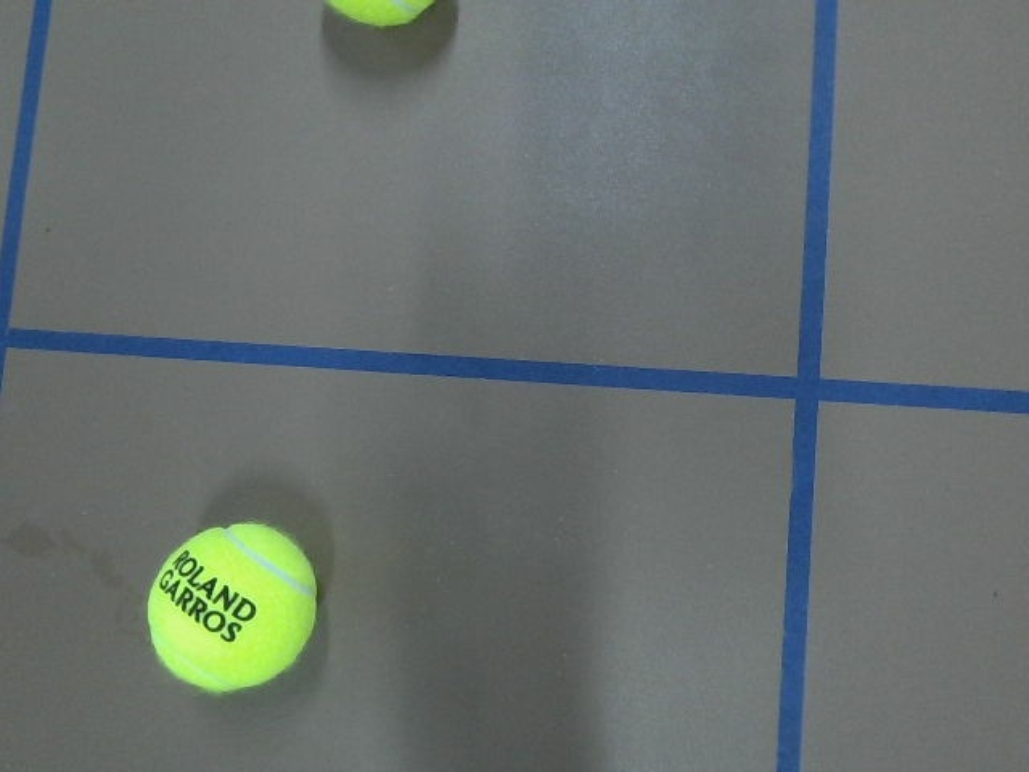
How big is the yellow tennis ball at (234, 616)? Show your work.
Real span ≈ 6.5 cm
Edges: (220, 528), (246, 685)
Span in the image = √((246 - 220)² + (685 - 528)²) = 159 px
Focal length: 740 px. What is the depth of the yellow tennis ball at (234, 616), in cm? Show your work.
Depth = focal length · real span / span in the image = 740 · 6.5 / 159 = 30.3 cm
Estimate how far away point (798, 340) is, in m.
0.34
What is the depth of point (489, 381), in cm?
35.3
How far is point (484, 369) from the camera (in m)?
0.35
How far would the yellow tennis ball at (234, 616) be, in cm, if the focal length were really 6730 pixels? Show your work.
Depth = focal length · real span / span in the image = 6730 · 6.5 / 159 = 275.1 cm
